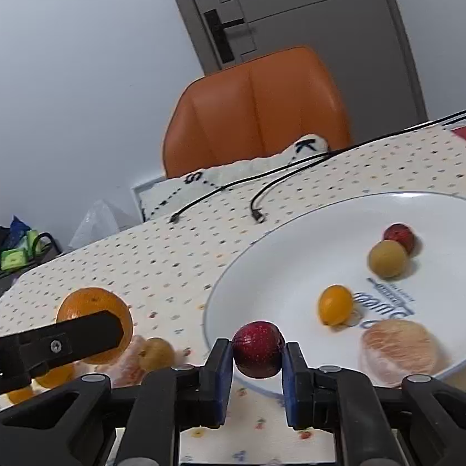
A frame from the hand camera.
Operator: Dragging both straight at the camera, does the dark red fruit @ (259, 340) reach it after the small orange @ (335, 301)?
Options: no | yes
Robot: no
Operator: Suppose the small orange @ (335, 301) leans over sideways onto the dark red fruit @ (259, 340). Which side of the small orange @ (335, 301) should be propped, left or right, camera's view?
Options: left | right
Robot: left
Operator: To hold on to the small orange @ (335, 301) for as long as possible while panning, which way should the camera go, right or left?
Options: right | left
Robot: right
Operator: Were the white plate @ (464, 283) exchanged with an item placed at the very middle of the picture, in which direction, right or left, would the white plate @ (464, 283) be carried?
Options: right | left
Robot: left
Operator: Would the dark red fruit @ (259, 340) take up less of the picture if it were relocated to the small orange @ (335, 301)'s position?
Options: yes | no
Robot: yes
